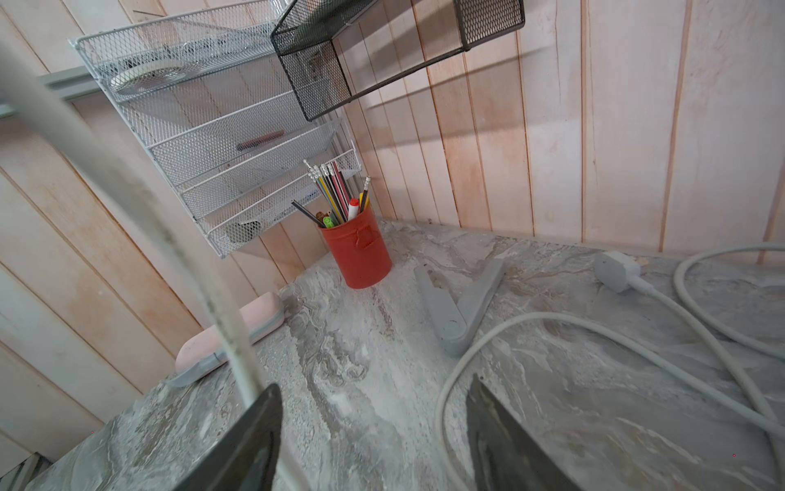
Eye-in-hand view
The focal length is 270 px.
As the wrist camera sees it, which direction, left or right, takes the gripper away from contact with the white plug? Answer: left
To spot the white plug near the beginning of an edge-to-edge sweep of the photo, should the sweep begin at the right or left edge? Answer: right
